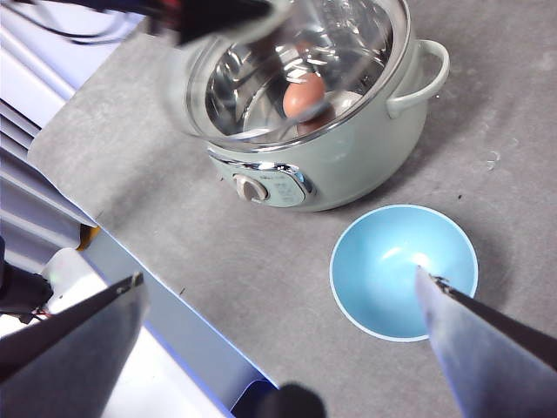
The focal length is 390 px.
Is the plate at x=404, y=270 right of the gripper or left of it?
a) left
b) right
b) right
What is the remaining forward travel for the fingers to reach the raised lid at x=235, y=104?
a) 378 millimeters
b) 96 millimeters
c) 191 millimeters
a) 378 millimeters
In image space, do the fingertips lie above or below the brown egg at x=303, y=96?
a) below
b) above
a) below
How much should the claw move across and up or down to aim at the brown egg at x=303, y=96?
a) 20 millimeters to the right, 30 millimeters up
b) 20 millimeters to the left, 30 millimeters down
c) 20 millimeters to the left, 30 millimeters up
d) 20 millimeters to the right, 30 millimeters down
a) 20 millimeters to the right, 30 millimeters up
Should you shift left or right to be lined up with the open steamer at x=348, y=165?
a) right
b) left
a) right
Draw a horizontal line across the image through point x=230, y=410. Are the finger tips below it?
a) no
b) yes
a) no
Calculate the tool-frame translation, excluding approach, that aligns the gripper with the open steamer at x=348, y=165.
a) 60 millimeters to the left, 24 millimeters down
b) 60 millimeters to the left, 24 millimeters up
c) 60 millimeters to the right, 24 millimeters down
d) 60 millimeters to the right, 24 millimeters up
c) 60 millimeters to the right, 24 millimeters down
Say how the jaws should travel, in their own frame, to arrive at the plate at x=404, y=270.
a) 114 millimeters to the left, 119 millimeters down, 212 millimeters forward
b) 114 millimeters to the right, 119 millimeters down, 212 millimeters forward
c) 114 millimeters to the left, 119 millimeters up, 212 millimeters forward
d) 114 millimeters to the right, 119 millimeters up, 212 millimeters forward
b) 114 millimeters to the right, 119 millimeters down, 212 millimeters forward
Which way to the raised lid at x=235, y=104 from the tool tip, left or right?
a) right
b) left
b) left
